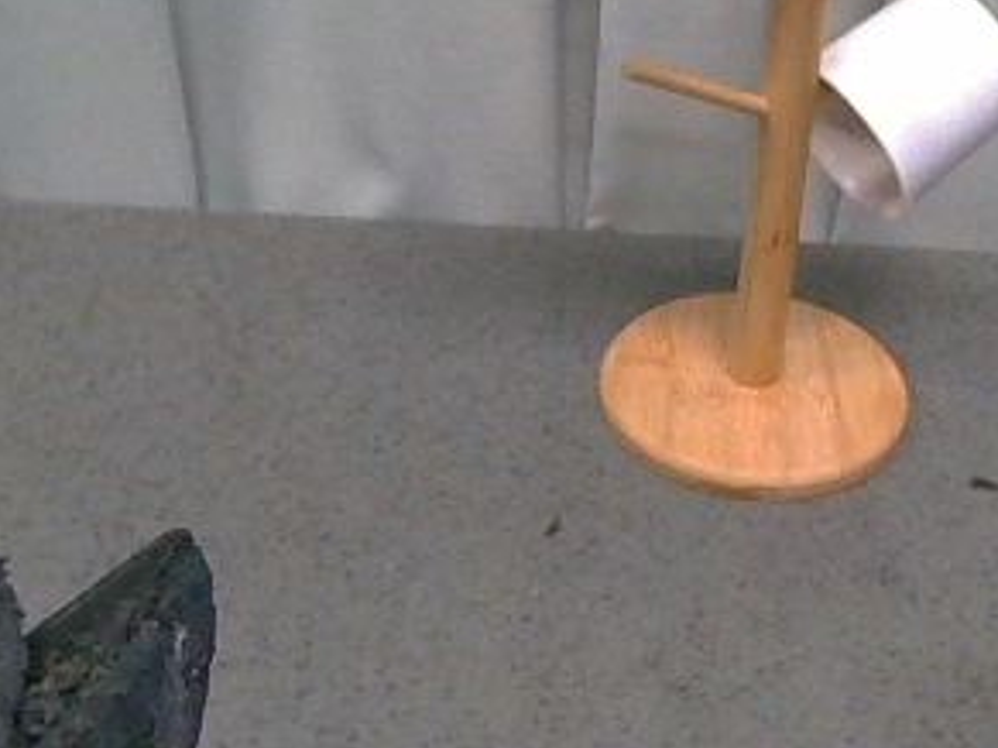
Width-wise, the white mug near [927, 80] comes in at 3.4 inches.
Seen from the camera, the white mug near [927, 80] lies at a depth of 19.5 inches.
